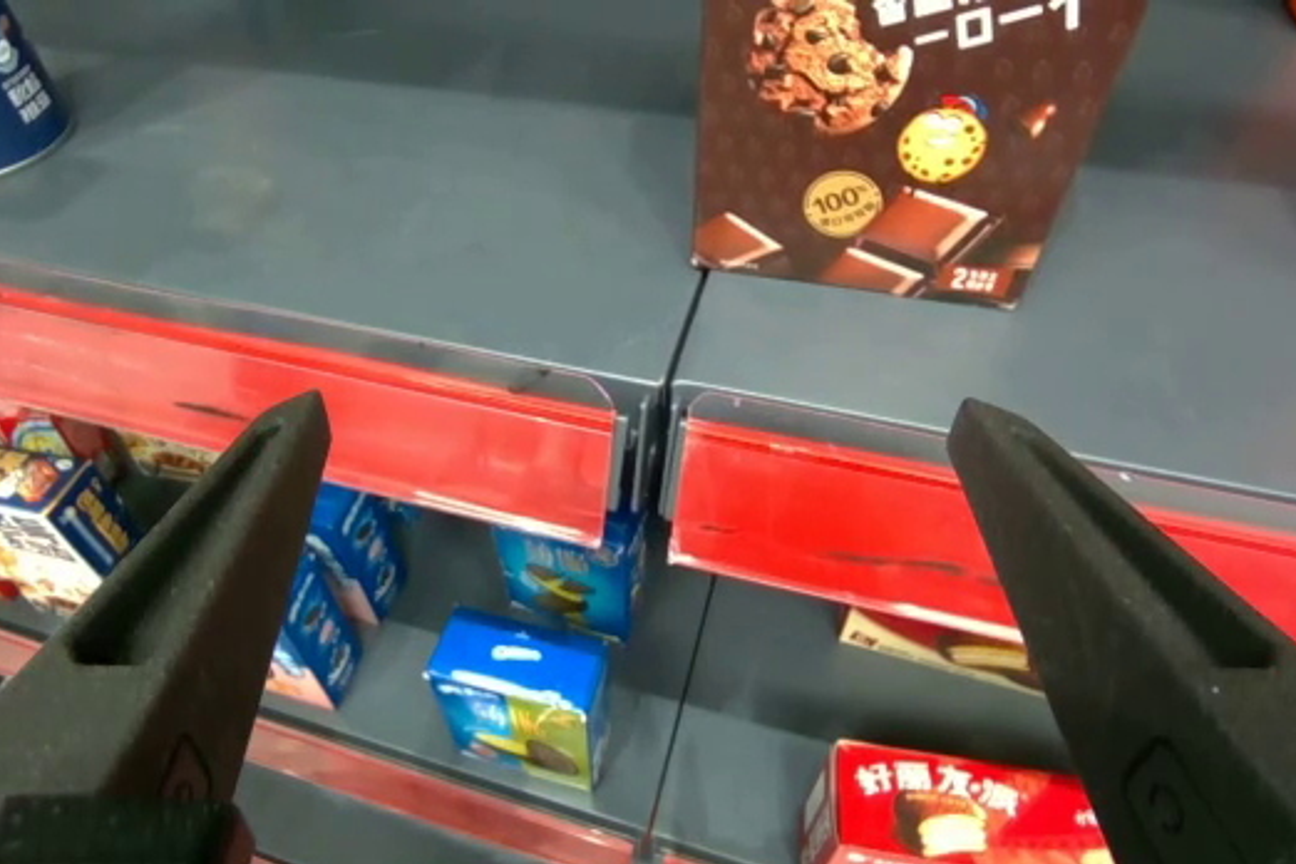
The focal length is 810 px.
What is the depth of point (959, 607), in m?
0.212
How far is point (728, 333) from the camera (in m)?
0.228
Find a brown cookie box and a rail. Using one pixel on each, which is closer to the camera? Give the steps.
Brown cookie box: pixel (917, 125), depth ≈ 19.8 cm
Rail: pixel (418, 396), depth ≈ 23.5 cm
Comparison: 19.8 < 23.5
Closer: brown cookie box
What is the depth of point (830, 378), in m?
0.214
